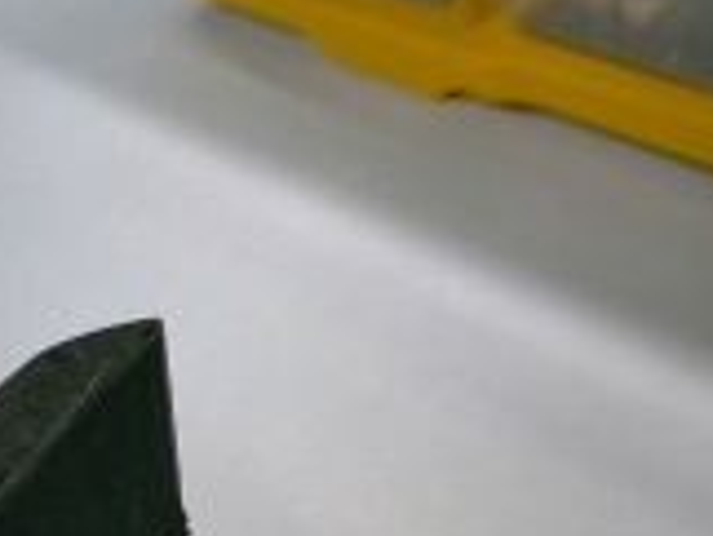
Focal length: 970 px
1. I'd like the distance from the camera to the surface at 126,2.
39.3 cm
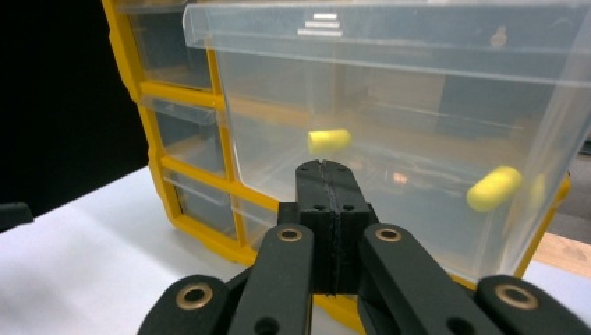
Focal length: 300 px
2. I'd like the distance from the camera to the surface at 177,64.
30.0 cm
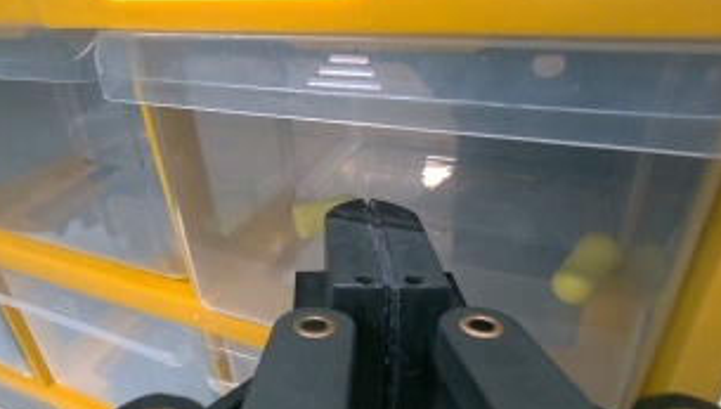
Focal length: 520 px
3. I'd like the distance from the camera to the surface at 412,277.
8.4 cm
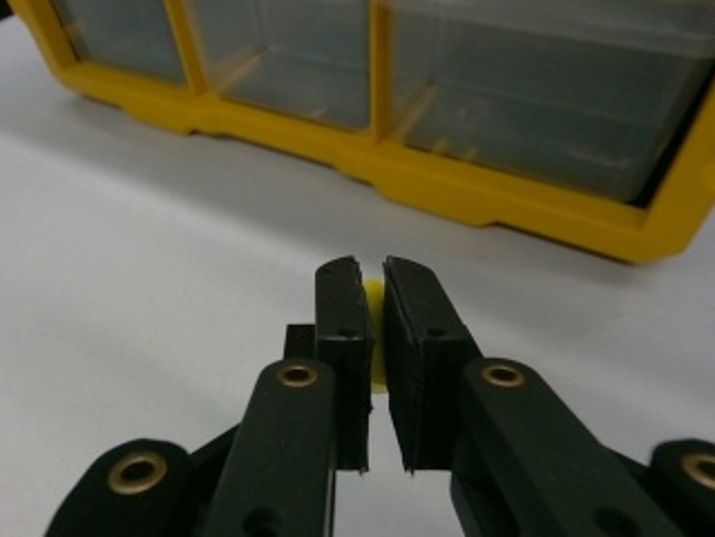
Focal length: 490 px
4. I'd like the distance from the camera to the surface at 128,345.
19.3 cm
